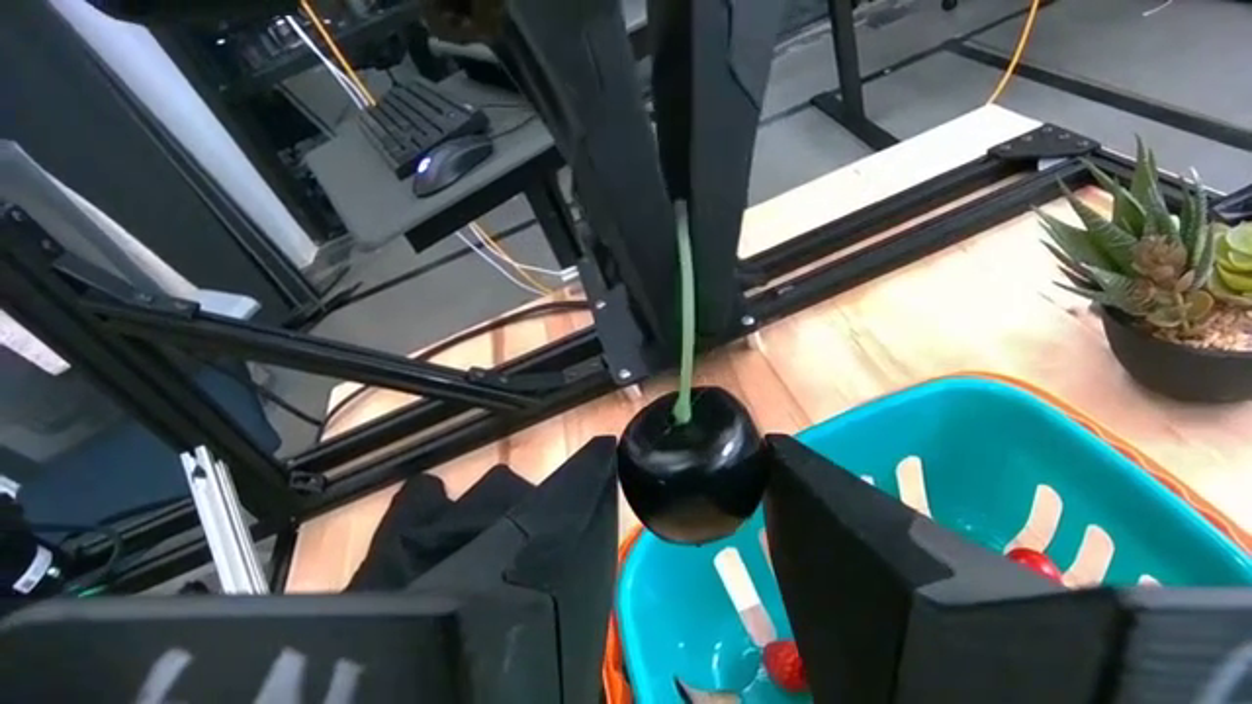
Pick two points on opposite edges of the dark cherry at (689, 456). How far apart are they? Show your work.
Physical size ≈ 2.4 cm
Edges: (669, 394), (717, 539)
Size in the image = √((717 - 669)² + (539 - 394)²) = 153 px
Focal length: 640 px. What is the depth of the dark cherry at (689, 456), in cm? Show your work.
Depth = focal length · physical size / size in the image = 640 · 2.4 / 153 = 10.0 cm
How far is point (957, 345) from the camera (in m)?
0.445
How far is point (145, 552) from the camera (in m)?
0.557
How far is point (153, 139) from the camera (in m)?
2.373
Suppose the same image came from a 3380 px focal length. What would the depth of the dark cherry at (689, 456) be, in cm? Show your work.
Depth = focal length · physical size / size in the image = 3380 · 2.4 / 153 = 53.0 cm
